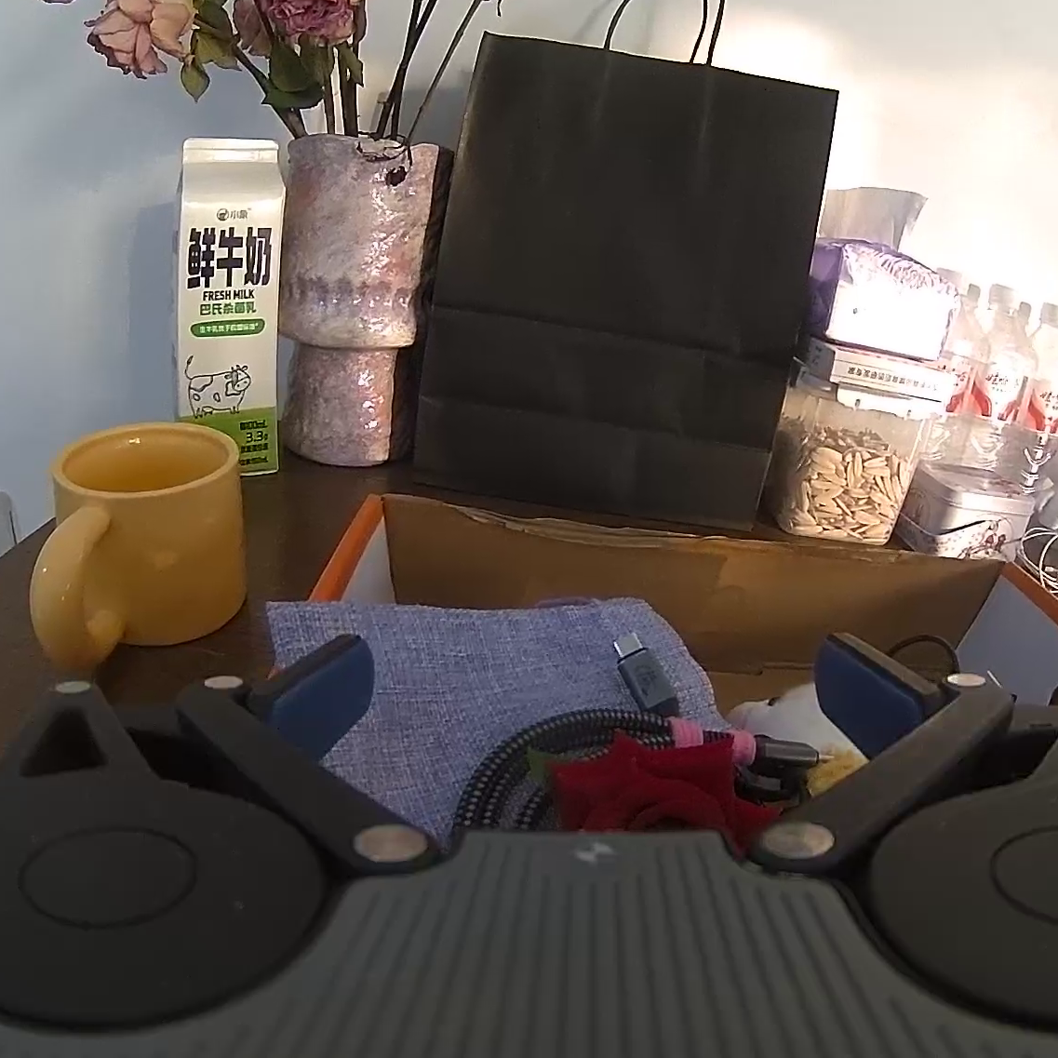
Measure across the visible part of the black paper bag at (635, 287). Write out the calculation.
Real span ≈ 25.4 cm
Edge pixels: (438, 256), (806, 314)
Span in the image = sqrt((806 - 438)^2 + (314 - 256)^2) = 373 px
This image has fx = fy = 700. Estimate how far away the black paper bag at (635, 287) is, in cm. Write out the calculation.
Distance = focal length * real span / span in the image = 700 * 25.4 / 373 = 47.7 cm
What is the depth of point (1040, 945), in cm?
3.8
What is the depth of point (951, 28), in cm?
47.7
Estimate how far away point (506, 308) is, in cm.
46.0
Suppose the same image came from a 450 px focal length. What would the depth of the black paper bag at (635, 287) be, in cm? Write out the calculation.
Distance = focal length * real span / span in the image = 450 * 25.4 / 373 = 30.6 cm
